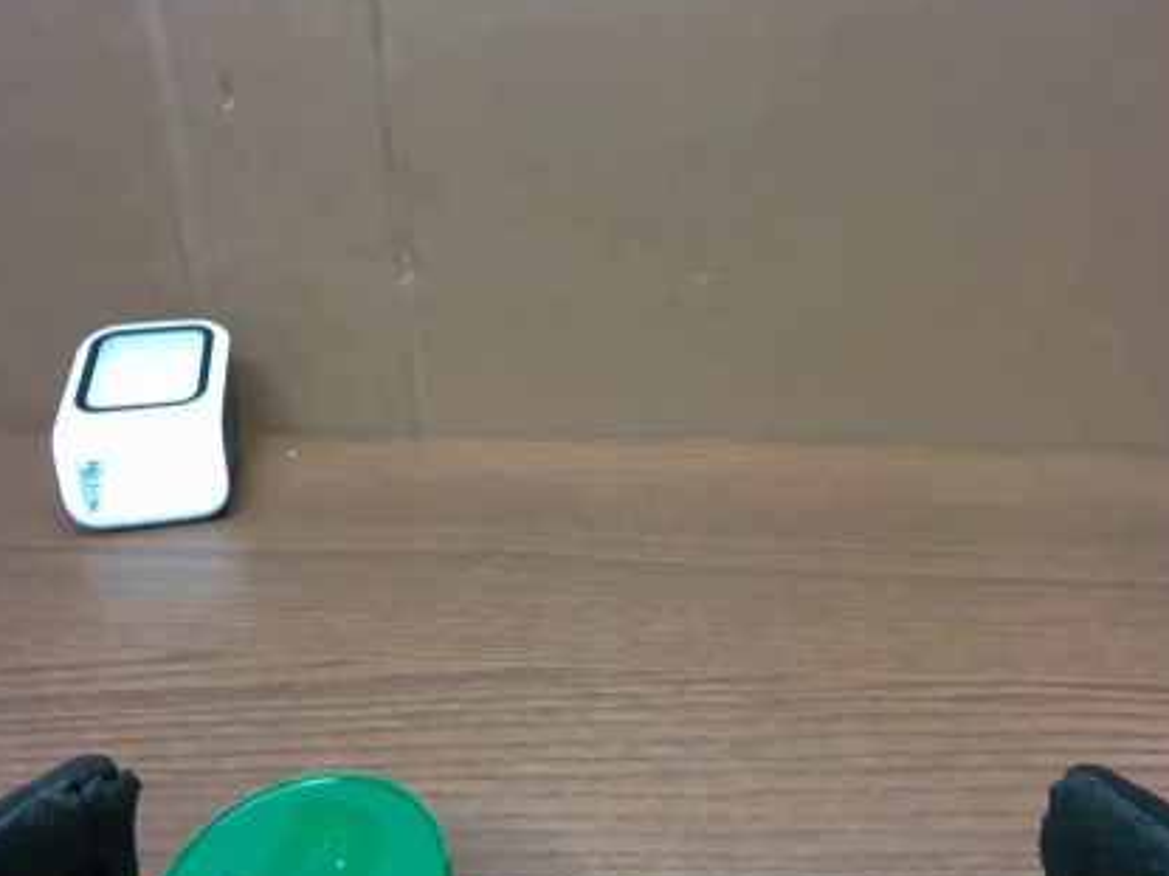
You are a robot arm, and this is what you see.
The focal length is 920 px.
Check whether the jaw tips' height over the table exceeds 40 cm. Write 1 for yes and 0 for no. 0.
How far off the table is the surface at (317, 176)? Its height is 17.5 cm.
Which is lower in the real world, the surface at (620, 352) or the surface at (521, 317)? It's the surface at (620, 352).
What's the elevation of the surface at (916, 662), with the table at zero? Its height is 0.0 cm.
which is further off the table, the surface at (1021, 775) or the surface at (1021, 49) It's the surface at (1021, 49).
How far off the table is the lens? It's 25.8 cm up.
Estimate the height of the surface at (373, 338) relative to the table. It's 6.8 cm up.
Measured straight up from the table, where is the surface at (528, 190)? It's 16.7 cm up.
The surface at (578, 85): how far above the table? It's 22.8 cm up.
